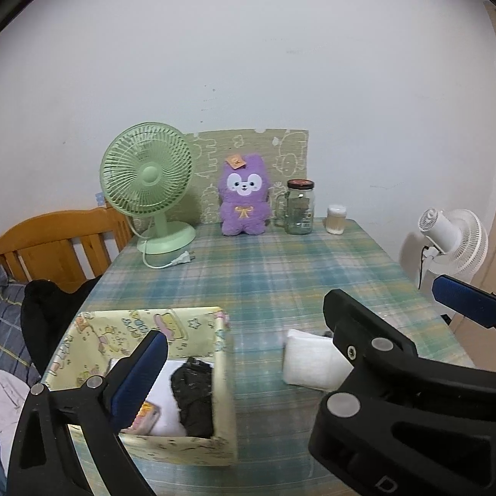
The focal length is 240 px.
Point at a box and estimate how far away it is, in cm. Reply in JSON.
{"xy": [96, 337], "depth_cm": 24.7}
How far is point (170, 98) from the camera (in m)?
0.497
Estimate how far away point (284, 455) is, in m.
0.190
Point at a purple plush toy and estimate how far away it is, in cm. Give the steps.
Position in the image: (242, 187)
Endpoints: (220, 195), (267, 193)
Apparent size = √((267 - 220)² + (195 - 193)²) = 47 px
True size ≈ 12.3 cm
Depth = focal length × true size / apparent size = 240 × 12.3 / 47 = 62.8 cm
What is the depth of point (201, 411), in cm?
19.9
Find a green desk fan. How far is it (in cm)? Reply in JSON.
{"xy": [147, 165], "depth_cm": 41.2}
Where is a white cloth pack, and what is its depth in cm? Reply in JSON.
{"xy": [314, 363], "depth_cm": 24.6}
